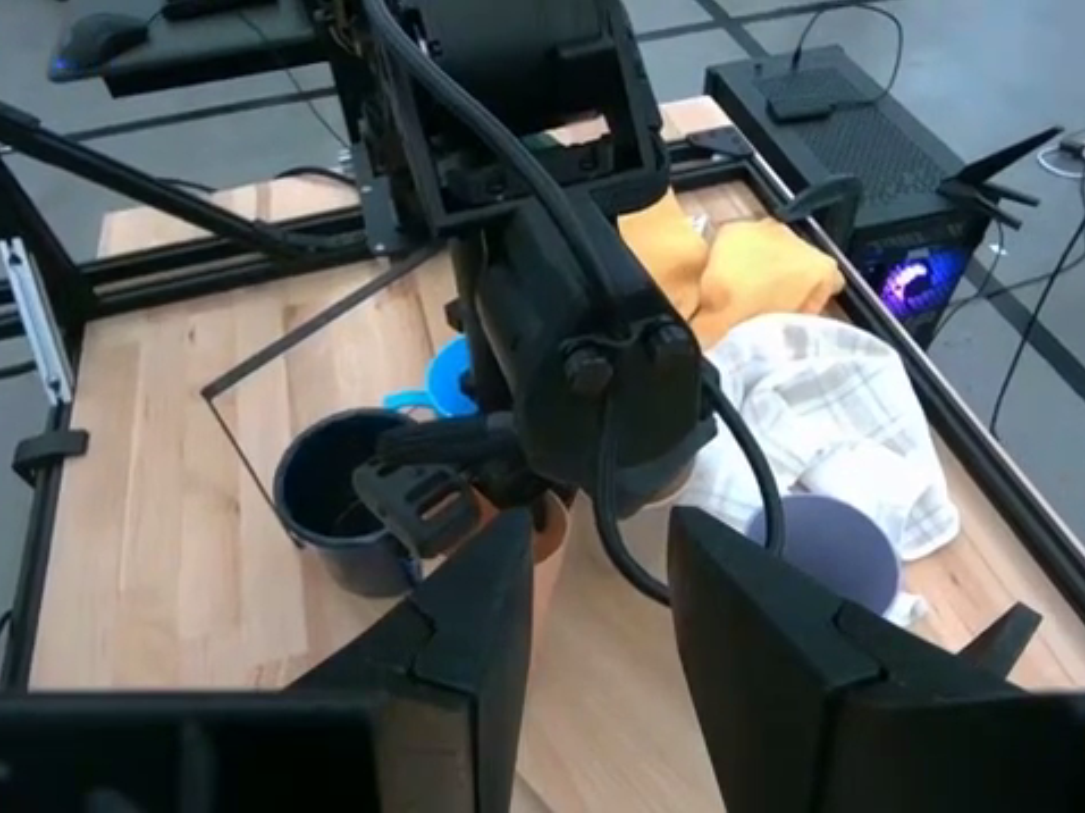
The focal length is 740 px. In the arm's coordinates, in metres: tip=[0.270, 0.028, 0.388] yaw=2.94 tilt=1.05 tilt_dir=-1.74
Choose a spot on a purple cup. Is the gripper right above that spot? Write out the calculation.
Purple cup: at (836, 543)
Spot straight below the gripper: below the image
Gap right in the image: about 0.131 m
Gap up in the image: about 0.139 m
Image right, in the arm's axes = (cos(yaw), sin(yaw)) = (cos(2.94), sin(2.94)) = (-0.980, 0.200)
Image up, in the arm's axes = (-sin(yaw), cos(yaw)) = (-0.200, -0.980)
Move = gap right * image right + gap up * image up = 0.131 * (-0.980, 0.200) + 0.139 * (-0.200, -0.980) = (-0.156, -0.110) m
Target = tip + move = (0.270, 0.028) + (-0.156, -0.110) = (0.114, -0.082) m
Length of the move = sqrt((-0.156)^2 + (-0.110)^2) = 0.191 m
Lined up (within 0.02 m)? 0.191 >= 0.02, so no
